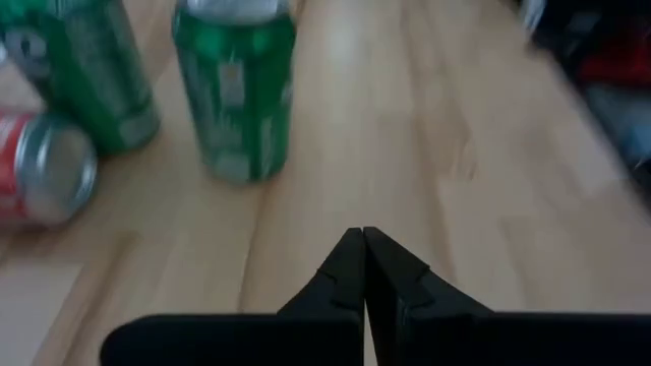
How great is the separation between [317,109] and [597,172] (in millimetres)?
271

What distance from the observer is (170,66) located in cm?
31.5

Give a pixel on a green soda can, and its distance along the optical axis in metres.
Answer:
(236, 92), 0.173 metres

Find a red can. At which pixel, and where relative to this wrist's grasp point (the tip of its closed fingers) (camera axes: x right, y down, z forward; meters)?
(42, 178), offset (-0.163, -0.023, 0.065)

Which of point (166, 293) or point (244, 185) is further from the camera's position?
point (244, 185)

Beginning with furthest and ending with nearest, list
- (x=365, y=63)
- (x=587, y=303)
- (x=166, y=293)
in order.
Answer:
(x=365, y=63), (x=587, y=303), (x=166, y=293)

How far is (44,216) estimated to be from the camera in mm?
185

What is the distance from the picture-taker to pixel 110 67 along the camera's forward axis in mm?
191

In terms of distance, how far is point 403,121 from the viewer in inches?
12.31

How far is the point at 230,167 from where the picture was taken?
0.221m

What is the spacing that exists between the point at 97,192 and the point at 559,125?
42.7 centimetres

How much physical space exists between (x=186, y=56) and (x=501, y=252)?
24.0 cm

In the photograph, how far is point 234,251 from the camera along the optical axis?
21.1cm

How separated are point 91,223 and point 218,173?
3.32 inches

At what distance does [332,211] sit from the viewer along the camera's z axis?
240 millimetres

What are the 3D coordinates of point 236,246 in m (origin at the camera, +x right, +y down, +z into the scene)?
(-0.059, 0.039, 0.214)

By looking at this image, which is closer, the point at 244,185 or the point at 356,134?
the point at 244,185

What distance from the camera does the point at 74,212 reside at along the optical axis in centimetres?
20.7

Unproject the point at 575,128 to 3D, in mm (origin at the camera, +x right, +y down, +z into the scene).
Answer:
(263, -61, 347)
